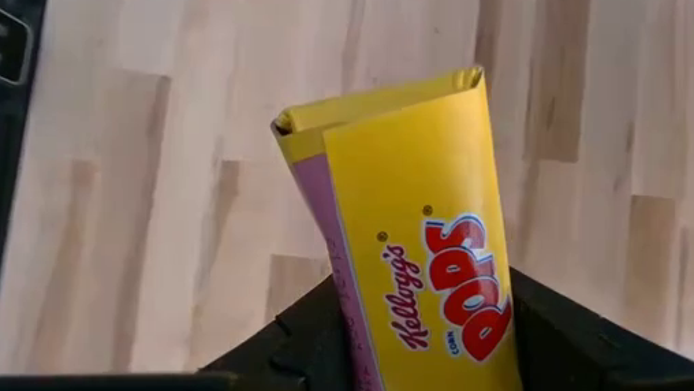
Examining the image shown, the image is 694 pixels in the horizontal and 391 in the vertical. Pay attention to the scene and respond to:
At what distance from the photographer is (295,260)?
12.80 inches

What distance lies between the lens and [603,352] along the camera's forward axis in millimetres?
59

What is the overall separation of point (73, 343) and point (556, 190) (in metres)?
0.367

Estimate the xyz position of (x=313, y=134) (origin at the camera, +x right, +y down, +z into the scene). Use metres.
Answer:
(-0.005, -0.010, 0.075)

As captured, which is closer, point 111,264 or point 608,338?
point 608,338

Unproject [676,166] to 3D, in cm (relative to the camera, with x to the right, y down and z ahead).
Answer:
(25.8, -2.3, 32.3)

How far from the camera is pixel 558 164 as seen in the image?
0.325 metres

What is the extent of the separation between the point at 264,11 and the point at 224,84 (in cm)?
6.3

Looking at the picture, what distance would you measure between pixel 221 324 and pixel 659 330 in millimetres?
326

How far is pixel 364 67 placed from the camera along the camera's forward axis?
0.335 meters

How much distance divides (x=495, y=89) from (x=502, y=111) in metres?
0.018

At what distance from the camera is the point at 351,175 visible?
0.241ft

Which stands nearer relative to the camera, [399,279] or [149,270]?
[399,279]

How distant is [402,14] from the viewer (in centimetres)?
33.8

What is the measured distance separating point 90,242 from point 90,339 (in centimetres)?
6.8

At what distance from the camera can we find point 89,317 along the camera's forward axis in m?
0.325

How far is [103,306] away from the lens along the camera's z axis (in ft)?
1.069

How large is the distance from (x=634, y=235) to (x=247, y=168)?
29.7 centimetres

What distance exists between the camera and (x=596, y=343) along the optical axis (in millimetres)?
61

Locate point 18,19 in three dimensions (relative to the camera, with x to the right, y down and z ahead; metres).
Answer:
(-0.221, -0.118, 0.321)

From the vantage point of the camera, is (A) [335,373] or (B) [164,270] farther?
(B) [164,270]
